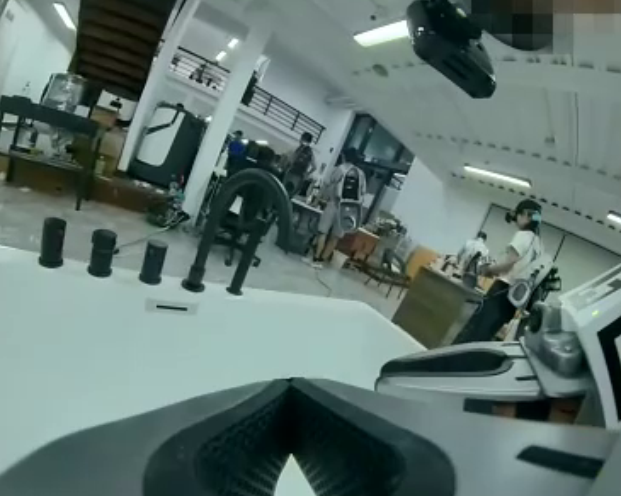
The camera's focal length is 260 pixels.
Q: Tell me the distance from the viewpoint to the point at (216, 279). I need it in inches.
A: 75.4 in or so.
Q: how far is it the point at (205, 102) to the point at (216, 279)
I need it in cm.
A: Roughly 731.1 cm in a straight line.
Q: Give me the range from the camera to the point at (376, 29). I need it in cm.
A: Depth: 190.2 cm.
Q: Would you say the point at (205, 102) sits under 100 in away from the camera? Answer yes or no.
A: No.
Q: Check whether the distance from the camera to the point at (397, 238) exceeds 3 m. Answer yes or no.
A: Yes.
